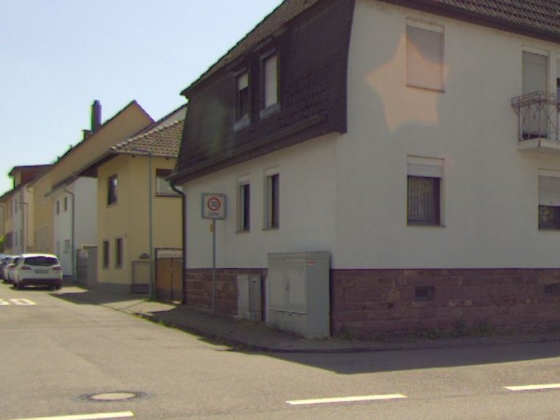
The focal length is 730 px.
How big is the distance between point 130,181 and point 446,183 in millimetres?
18872

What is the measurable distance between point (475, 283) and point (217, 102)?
9.18 meters

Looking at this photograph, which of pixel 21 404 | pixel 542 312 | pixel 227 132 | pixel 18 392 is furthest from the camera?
pixel 227 132

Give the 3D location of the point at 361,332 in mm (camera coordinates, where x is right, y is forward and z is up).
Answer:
(1653, 14823, -2391)

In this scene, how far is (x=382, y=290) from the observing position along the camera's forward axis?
15.2 meters

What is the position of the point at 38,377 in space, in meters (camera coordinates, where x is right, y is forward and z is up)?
(-2.87, 9.76, -2.00)

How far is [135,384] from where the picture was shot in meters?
9.27

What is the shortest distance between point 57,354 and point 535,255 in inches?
413

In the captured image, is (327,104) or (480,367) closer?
(480,367)

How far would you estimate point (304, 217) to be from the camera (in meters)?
16.0

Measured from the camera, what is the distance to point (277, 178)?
682 inches

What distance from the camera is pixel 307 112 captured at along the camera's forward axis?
14.9m

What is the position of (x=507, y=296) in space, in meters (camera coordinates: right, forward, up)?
(5.24, 16.37, -1.92)

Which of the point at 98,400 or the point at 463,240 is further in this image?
the point at 463,240

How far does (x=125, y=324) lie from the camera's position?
1786cm

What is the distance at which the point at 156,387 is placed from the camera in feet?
29.2

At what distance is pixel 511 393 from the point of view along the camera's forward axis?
8.16 m

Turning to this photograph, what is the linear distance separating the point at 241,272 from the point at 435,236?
4984 millimetres

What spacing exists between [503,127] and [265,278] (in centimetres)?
637

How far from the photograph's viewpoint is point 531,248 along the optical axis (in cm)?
1670

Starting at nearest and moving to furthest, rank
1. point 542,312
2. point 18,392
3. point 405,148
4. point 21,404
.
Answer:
point 21,404
point 18,392
point 405,148
point 542,312

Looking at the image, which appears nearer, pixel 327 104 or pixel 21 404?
pixel 21 404

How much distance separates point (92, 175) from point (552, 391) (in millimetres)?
39089
